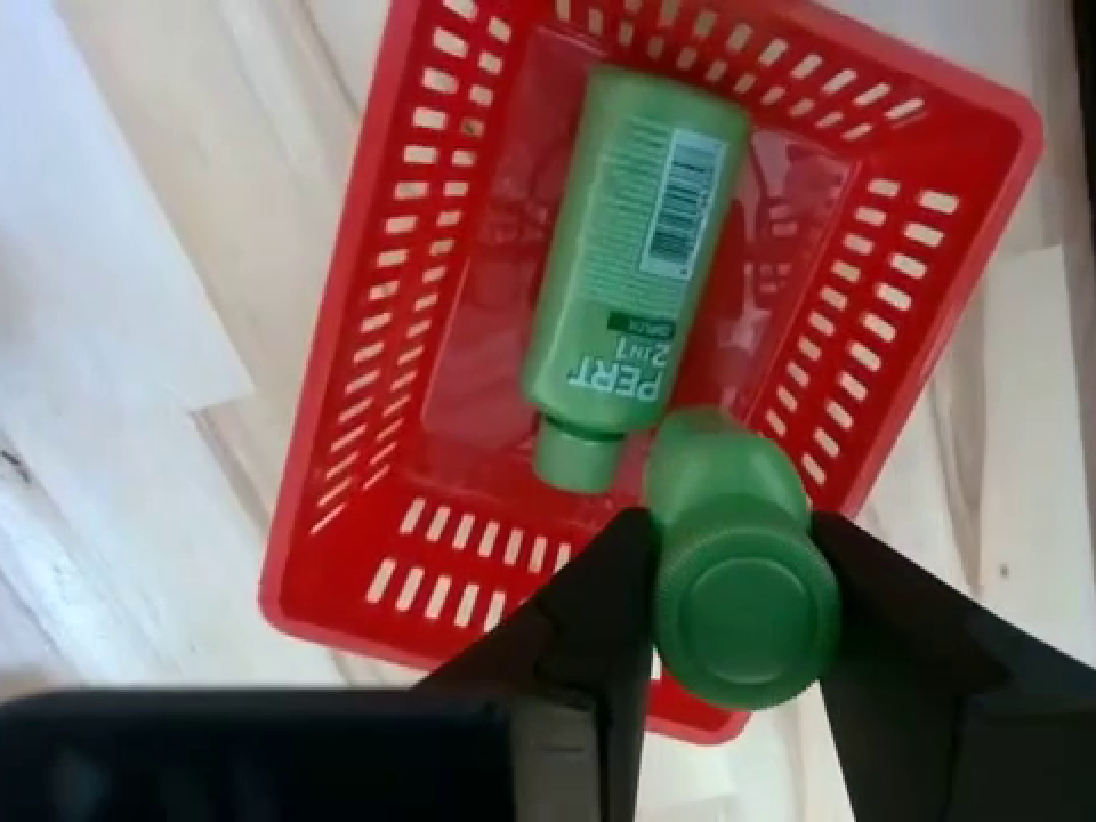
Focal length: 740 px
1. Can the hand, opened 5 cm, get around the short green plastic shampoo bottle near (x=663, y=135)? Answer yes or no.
yes
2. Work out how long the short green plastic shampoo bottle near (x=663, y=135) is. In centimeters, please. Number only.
9.6
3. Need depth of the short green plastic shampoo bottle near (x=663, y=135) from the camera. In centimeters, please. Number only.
15.7
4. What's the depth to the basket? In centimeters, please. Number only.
19.3
